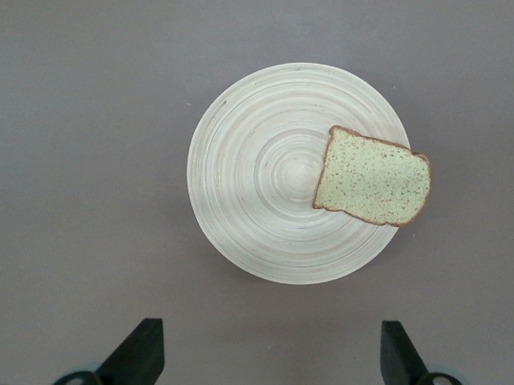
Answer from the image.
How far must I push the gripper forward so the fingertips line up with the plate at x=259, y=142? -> Close to 13.7 in.
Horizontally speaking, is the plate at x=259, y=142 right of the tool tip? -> no
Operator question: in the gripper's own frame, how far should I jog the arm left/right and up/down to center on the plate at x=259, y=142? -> Move 1.6 in left and 3.8 in up.
